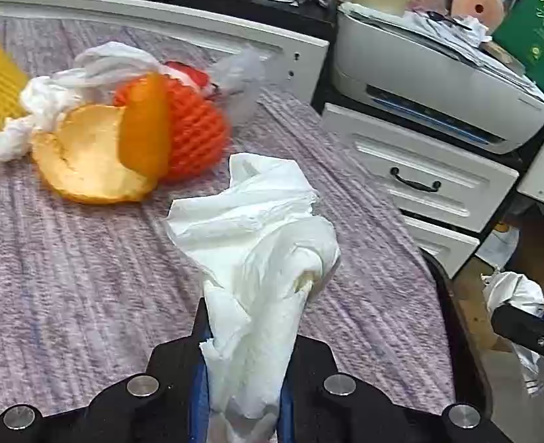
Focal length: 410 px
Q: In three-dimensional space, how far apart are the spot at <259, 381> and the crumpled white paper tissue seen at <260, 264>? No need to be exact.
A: 4 centimetres
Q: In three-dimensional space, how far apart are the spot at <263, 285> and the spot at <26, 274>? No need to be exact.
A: 15 centimetres
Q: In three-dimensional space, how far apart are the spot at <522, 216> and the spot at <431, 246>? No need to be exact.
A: 56 centimetres
